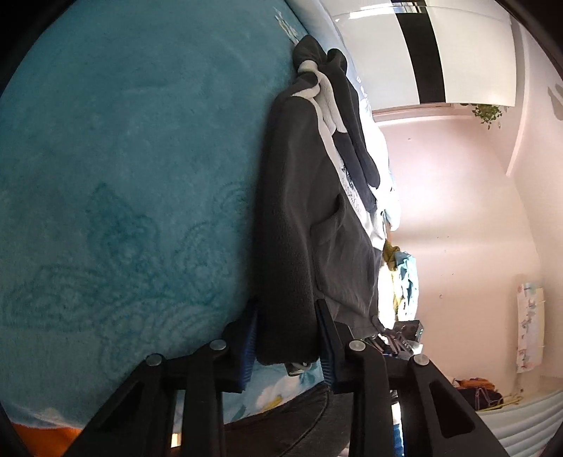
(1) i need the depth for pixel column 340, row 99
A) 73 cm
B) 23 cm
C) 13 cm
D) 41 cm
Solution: B
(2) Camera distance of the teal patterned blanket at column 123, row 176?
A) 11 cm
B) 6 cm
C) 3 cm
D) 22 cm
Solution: B
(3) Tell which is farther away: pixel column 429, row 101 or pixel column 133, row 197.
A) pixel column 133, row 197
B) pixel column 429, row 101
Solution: B
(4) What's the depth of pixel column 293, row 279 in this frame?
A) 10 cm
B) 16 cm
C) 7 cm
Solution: A
